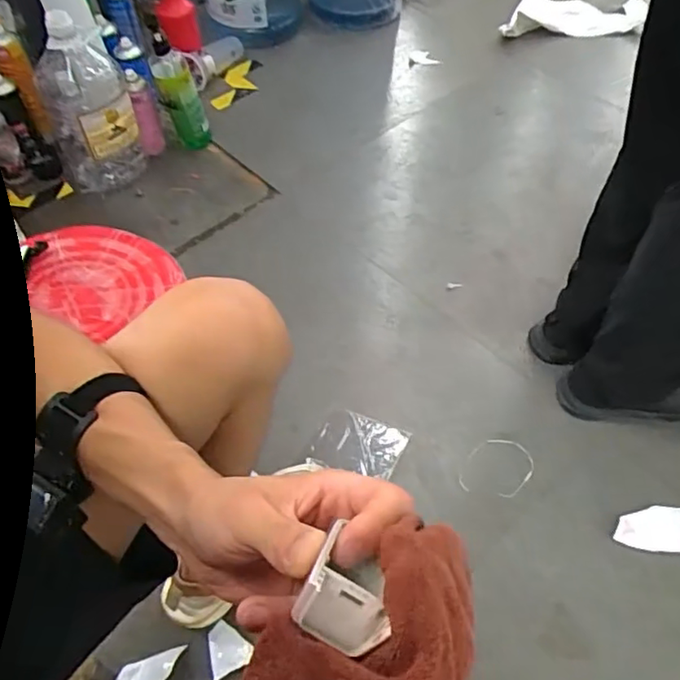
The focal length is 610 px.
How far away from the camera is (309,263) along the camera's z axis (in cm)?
119.7

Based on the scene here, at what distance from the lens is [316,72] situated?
1583 millimetres

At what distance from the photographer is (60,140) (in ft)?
4.205

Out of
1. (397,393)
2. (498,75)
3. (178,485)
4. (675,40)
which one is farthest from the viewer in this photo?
(498,75)

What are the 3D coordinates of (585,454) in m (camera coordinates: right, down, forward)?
(0.381, 0.178, 0.927)

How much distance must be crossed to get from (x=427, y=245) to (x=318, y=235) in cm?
22.4

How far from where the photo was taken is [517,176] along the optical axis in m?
1.370

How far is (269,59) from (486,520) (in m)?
1.272

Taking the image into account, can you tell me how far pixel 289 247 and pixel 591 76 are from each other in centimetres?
90.6

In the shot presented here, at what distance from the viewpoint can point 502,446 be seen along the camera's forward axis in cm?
94.8

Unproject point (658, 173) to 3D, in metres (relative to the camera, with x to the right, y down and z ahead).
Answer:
(0.425, -0.223, 0.799)

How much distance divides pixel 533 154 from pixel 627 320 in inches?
28.02

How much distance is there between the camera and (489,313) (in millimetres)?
1095

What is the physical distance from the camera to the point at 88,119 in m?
1.164

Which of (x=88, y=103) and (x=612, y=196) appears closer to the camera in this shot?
(x=612, y=196)

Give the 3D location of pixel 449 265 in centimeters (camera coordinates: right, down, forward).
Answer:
(21.5, -14.6, 117.7)

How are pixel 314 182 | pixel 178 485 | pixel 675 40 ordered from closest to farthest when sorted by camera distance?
pixel 178 485 < pixel 675 40 < pixel 314 182

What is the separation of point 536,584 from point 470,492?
0.154 metres

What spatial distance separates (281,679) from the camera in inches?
8.47

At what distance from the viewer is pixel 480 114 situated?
57.18 inches

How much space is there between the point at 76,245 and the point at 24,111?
19.80 inches

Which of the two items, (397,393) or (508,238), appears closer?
(397,393)

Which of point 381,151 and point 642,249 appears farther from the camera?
point 381,151
